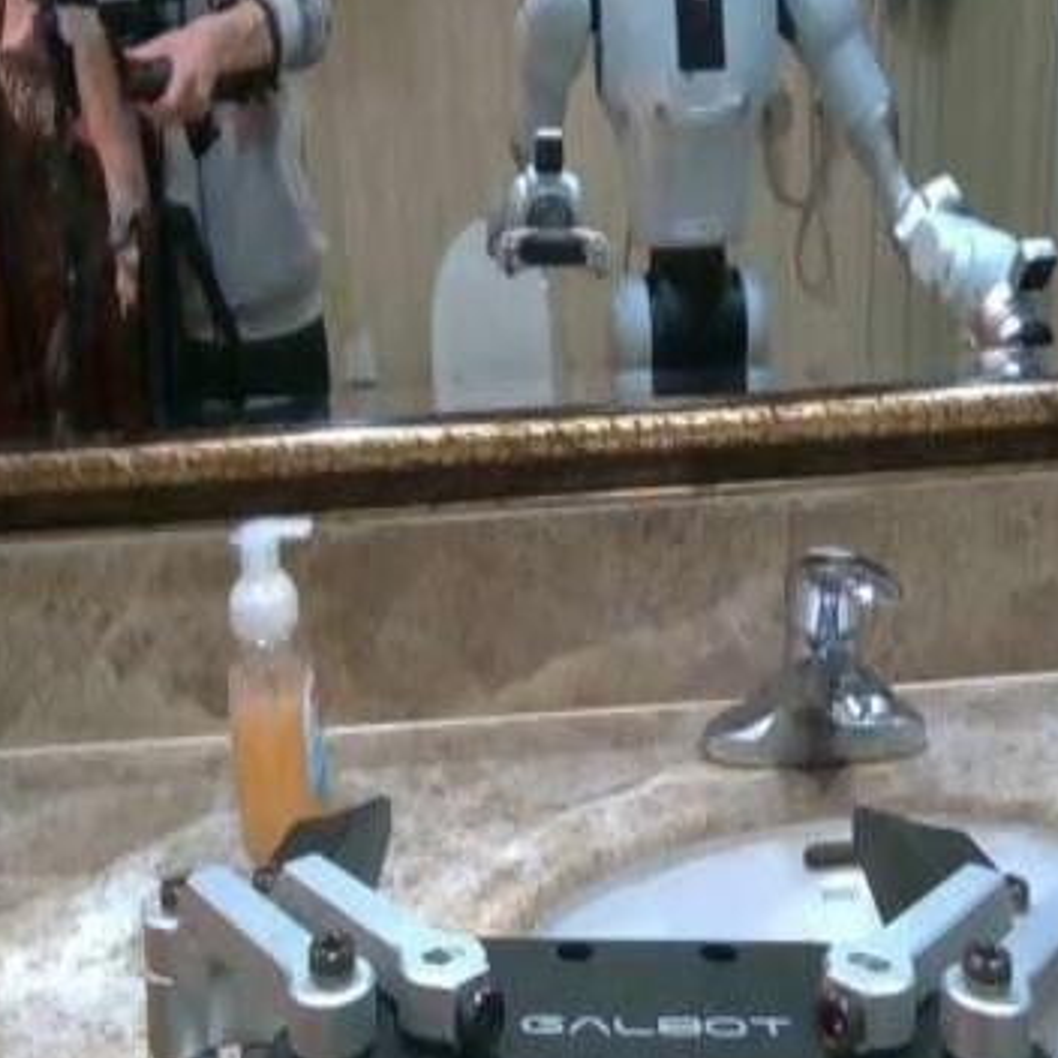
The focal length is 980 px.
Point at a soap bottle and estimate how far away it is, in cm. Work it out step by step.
Pixel: (275, 692)
Edges: (229, 693), (313, 687)
Span in pixels = √((313 - 229)² + (693 - 687)²) = 84 px
Actual span ≈ 4.7 cm
Distance = focal length · actual span / span in pixels = 980 · 4.7 / 84 = 54.8 cm
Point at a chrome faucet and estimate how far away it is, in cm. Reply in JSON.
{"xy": [819, 665], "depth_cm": 65.2}
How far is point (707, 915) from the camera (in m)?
0.568
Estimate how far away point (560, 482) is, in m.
0.702
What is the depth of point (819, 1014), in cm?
12.4
